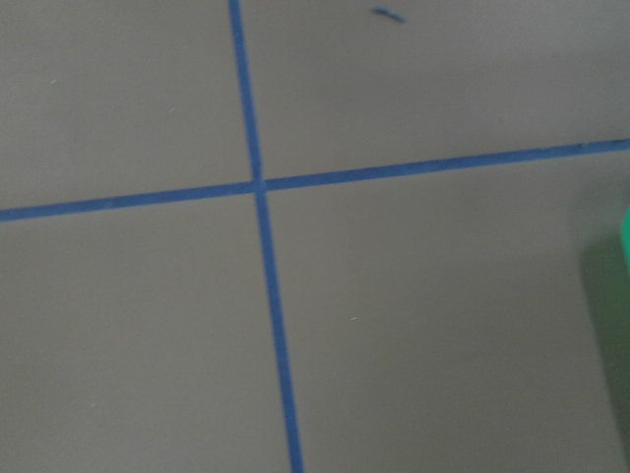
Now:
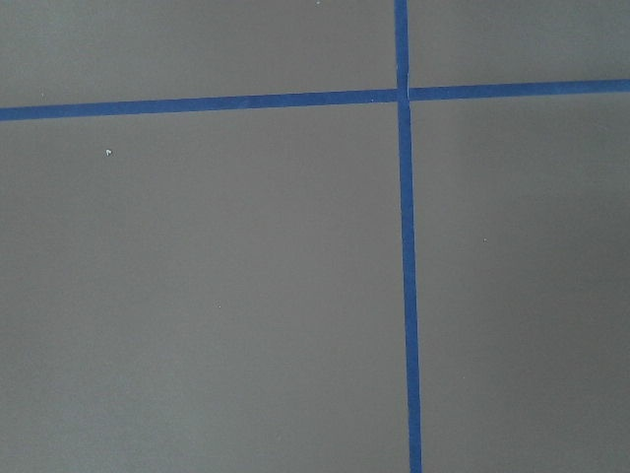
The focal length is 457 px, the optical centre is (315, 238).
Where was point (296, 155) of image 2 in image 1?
[160, 250]
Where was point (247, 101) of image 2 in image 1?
[110, 202]
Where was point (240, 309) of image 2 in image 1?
[111, 410]
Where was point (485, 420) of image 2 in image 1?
out of view
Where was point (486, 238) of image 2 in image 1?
[353, 318]
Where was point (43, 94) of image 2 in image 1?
out of view
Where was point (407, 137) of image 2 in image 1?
[266, 225]
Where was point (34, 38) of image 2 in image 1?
out of view
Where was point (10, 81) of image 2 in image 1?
out of view
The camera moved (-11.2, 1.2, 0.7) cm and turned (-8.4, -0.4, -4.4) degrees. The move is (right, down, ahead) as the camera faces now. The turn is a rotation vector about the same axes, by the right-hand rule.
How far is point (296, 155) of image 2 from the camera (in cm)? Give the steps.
In image 1: (160, 250)
Lens distortion: small
Corrected for the turn = (160, 250) rotated by (8.4, 0.4, 4.4) degrees = (164, 171)
Shift in x = 164 − 296 = -132 px
Pixels from centre = 164 − 315 = -151 px
Depth = (focal length × move right − pixels from centre × move ahead) ÷ shift = (457 × (-11.2) − (-151) × 0.7) ÷ (-132) = (-5118.4 − (-105.7)) ÷ (-132) = -5012.7 ÷ (-132) = 38.0 cm
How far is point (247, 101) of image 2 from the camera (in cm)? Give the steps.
In image 1: (110, 202)
Lens distortion: small
Corrected for the turn = (110, 202) rotated by (8.4, 0.4, 4.4) degrees = (115, 118)
Shift in x = 115 − 247 = -132 px
Pixels from centre = 115 − 315 = -200 px
Depth = (focal length × move right − pixels from centre × move ahead) ÷ shift = (457 × (-11.2) − (-200) × 0.7) ÷ (-132) = (-5118.4 − (-140)) ÷ (-132) = -4978.4 ÷ (-132) = 37.7 cm
